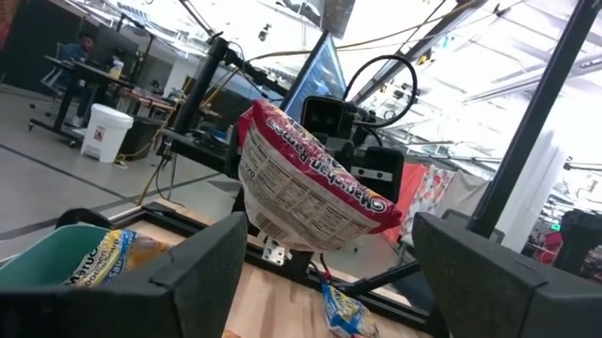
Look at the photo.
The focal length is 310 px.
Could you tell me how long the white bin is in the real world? Approximately 0.62 meters.
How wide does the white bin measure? Looks like 0.40 meters.
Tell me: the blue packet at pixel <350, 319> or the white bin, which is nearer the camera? Closer: the blue packet
